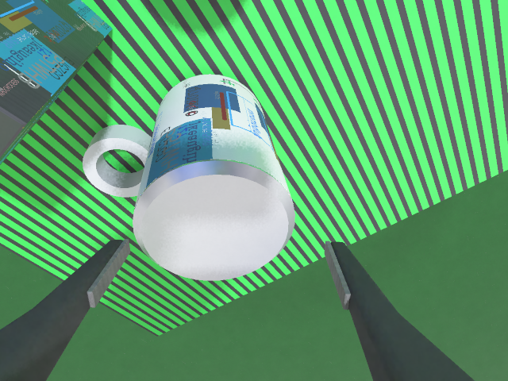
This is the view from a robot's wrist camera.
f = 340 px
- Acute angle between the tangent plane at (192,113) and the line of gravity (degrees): 0°
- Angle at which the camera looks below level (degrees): 52°
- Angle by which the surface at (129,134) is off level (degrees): 90°
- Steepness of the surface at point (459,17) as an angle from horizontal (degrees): 0°
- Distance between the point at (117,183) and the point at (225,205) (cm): 13 cm
